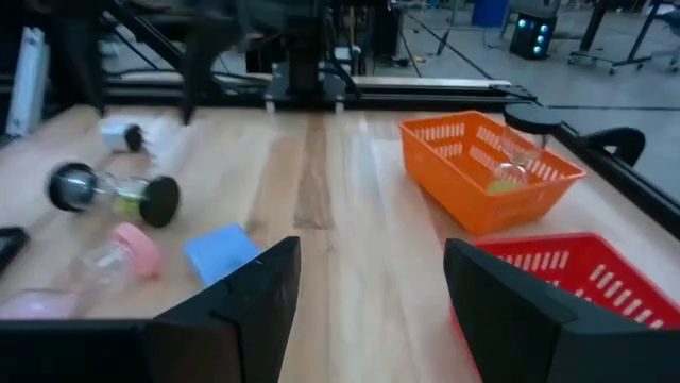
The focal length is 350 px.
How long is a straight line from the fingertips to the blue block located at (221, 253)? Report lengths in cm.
~17.3 centimeters.
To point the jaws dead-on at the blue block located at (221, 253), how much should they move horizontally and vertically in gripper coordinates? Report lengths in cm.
Left: 9.7 centimeters, then down: 7.4 centimeters.
